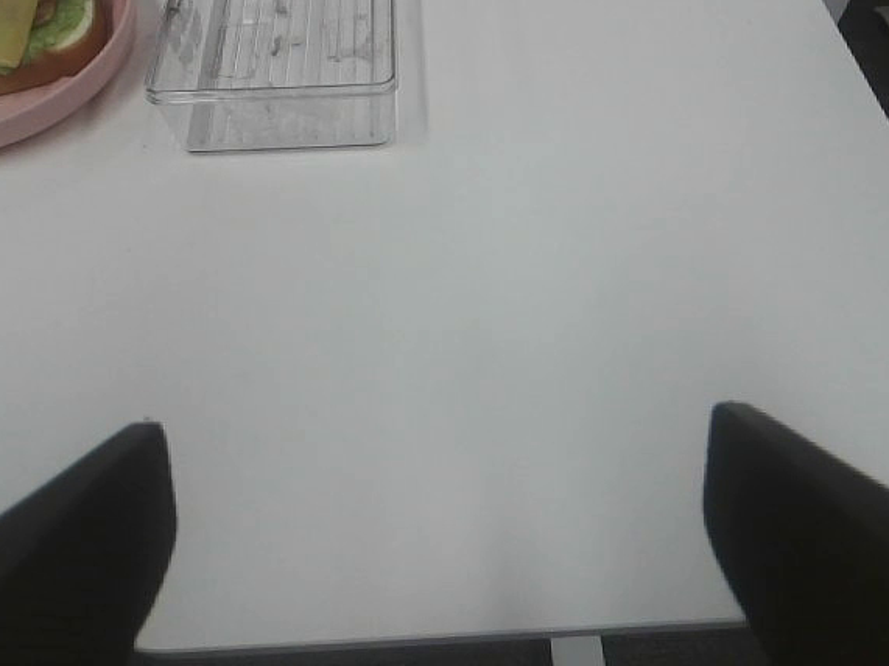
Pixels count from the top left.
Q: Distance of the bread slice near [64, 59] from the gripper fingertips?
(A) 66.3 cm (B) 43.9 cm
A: B
